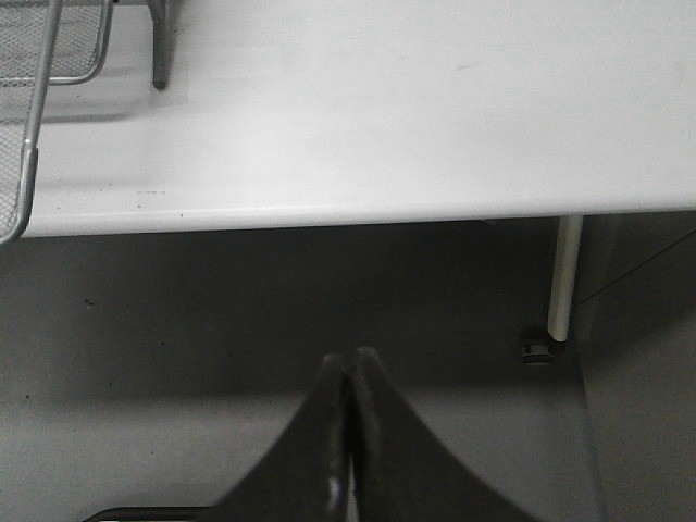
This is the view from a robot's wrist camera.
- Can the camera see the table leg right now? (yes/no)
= yes
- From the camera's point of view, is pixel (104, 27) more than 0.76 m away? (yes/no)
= no
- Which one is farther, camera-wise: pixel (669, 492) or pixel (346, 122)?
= pixel (669, 492)
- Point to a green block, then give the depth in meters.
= not in view
